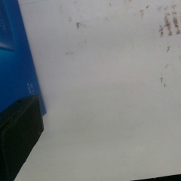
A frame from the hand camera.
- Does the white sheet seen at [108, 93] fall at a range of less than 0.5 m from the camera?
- yes
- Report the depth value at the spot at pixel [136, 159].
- 0.265 m
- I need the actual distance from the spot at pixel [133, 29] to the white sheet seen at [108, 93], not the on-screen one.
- 0.099 m
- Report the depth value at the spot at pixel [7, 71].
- 0.176 m
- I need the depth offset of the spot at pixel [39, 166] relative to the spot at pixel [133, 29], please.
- 0.051 m
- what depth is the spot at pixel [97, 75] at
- 0.244 m
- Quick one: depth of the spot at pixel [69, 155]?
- 0.272 m
